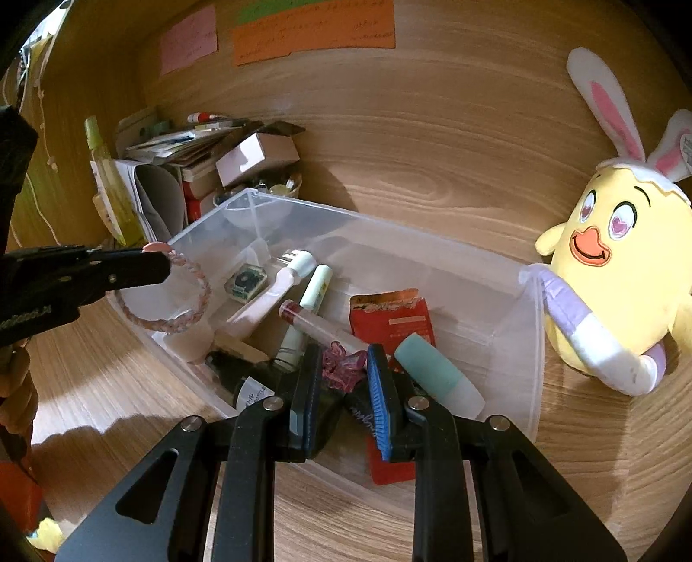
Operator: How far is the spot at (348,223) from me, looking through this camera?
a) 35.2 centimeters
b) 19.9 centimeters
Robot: b) 19.9 centimeters
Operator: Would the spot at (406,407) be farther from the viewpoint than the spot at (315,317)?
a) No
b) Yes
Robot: a) No
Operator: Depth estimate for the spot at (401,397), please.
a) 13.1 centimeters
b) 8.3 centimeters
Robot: b) 8.3 centimeters
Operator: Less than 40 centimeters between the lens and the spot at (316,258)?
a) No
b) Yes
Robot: b) Yes
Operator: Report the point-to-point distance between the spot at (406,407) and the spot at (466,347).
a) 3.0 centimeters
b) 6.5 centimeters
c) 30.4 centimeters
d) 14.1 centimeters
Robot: d) 14.1 centimeters
